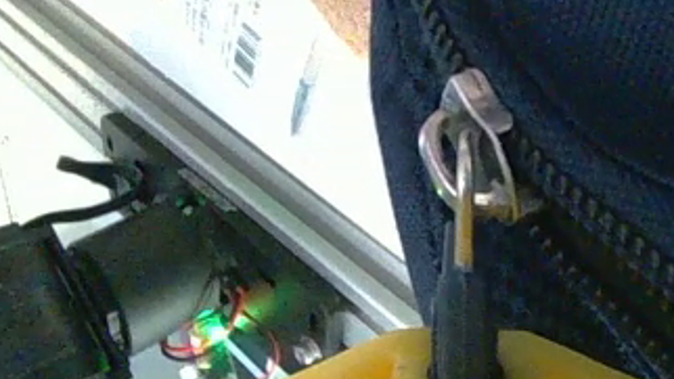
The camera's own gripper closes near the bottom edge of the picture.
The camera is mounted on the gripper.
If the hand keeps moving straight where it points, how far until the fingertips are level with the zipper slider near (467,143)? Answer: 0.4 inches
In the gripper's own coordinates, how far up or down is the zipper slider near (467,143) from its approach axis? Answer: 1.0 inches up
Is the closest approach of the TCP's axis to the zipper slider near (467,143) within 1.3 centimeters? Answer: No
